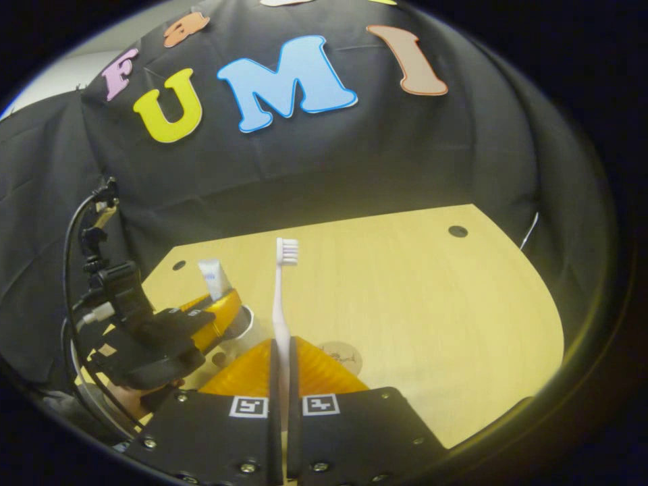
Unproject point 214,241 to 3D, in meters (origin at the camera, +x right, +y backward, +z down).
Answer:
(-0.366, -0.665, -0.006)

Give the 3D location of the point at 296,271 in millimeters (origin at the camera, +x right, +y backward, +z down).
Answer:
(-57, -454, 69)

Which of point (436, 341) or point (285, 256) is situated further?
point (436, 341)

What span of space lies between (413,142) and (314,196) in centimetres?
33.6

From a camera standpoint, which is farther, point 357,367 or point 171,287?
point 171,287

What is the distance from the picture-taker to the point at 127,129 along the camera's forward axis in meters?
0.464

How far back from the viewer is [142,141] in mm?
506

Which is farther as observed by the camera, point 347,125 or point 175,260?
point 175,260

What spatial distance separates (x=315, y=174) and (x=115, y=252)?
91.1cm

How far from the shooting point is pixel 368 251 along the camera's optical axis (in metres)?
0.477

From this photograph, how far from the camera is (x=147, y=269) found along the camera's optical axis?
782 millimetres

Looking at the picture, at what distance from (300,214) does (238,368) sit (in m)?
0.592

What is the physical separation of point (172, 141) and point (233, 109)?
26.4 centimetres

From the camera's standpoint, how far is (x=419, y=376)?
20.9 centimetres

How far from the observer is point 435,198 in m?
0.564

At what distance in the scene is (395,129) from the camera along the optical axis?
0.463m

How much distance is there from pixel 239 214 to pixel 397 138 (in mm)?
558

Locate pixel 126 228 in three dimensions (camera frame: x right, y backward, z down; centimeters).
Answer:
(-90.4, -69.1, -8.9)

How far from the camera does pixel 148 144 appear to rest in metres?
0.518

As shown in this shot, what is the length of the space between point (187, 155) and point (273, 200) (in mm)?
353

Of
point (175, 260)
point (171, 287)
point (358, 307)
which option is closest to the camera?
point (358, 307)

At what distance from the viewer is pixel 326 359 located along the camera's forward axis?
110 mm

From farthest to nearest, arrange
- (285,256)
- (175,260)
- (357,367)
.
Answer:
(175,260) → (357,367) → (285,256)
